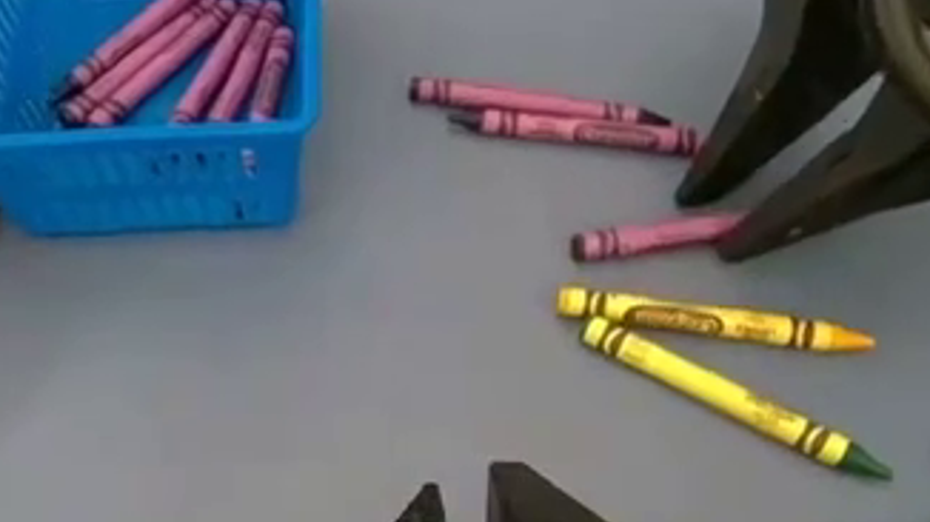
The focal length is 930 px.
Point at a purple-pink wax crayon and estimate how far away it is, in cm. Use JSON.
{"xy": [620, 241], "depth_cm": 28.9}
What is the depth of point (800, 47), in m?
0.268
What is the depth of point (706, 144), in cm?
29.4
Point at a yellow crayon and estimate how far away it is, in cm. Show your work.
Pixel: (823, 443)
Edge pixels: (585, 325), (889, 477)
Size in pixels = √((889 − 585)² + (477 − 325)²) = 340 px
Actual size ≈ 9.0 cm
Distance = focal length × actual size / size in pixels = 930 × 9.0 / 340 = 24.6 cm
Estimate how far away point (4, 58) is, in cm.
30.5
